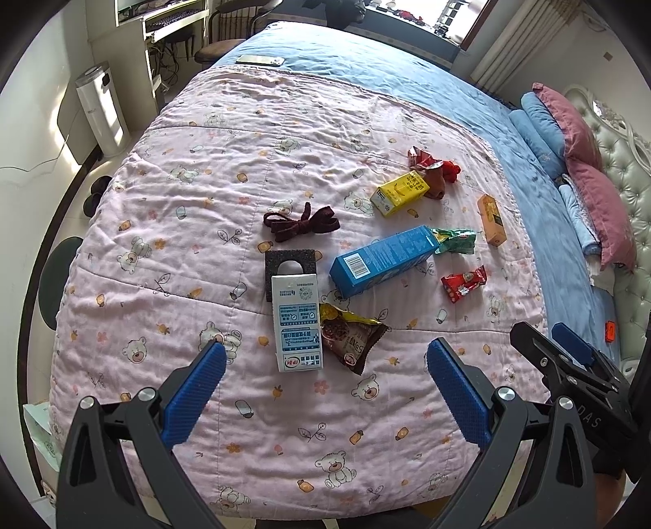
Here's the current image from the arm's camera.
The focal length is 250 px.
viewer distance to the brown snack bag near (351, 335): 30.7 cm.
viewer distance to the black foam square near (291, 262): 34.8 cm.
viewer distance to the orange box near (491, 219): 46.3 cm.
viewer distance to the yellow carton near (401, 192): 41.5 cm.
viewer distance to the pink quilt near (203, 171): 37.6 cm.
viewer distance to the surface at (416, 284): 38.7 cm.
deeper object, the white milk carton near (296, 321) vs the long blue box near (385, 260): The long blue box.
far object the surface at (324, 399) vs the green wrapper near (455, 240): The green wrapper near (455, 240).
